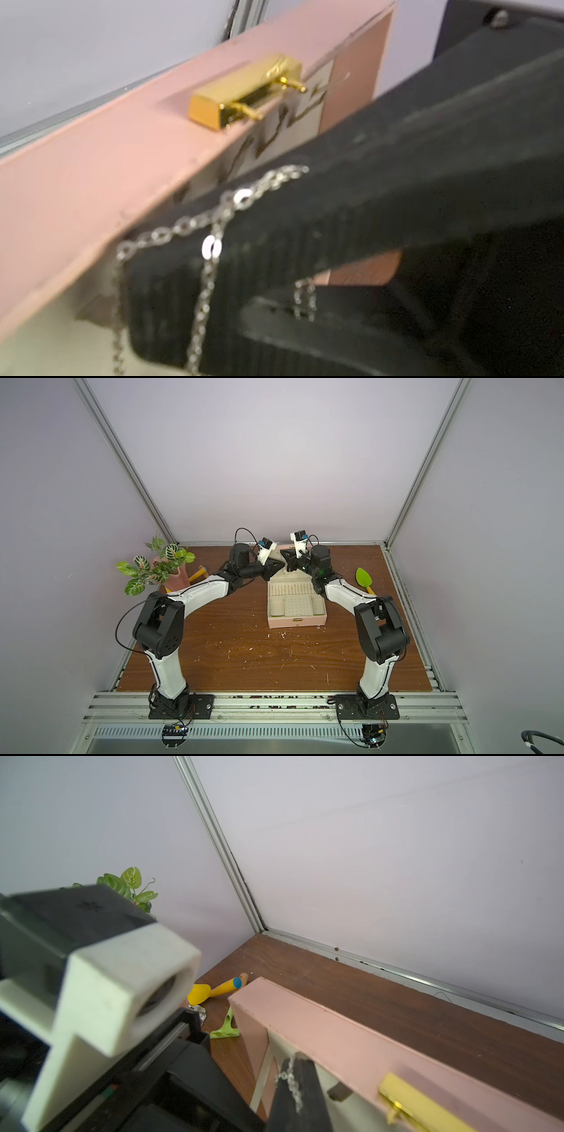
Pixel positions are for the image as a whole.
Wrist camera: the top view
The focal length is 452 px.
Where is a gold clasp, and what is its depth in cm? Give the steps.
Location: (244, 96)
Edge pixels: (235, 69), (258, 119)
Span in the image = √((258 − 235)² + (119 − 69)²) = 55 px
Real span ≈ 1.2 cm
Depth = focal length × real span ÷ span in the image = 452 × 1.2 ÷ 55 = 9.9 cm
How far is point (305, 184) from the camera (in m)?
0.063
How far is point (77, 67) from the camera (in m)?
0.461
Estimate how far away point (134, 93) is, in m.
0.101
